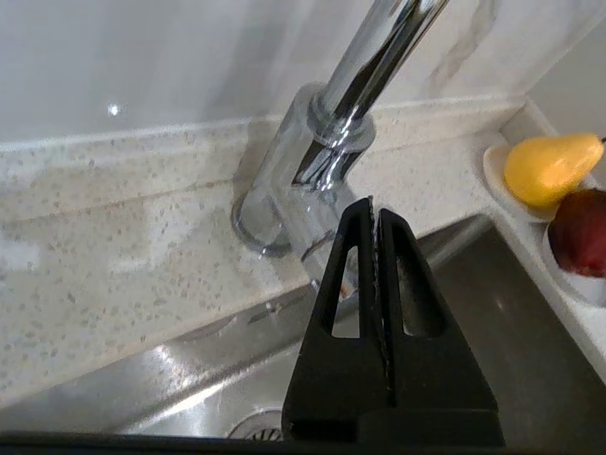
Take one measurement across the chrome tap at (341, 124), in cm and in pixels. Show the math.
Physical size: about 4.7 cm
Edges: (292, 102), (373, 139)
Size in the image = sqrt((373 - 292)^2 + (139 - 102)^2) = 89 px
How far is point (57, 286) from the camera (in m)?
0.201
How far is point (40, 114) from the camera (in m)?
0.179
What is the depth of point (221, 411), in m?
0.411
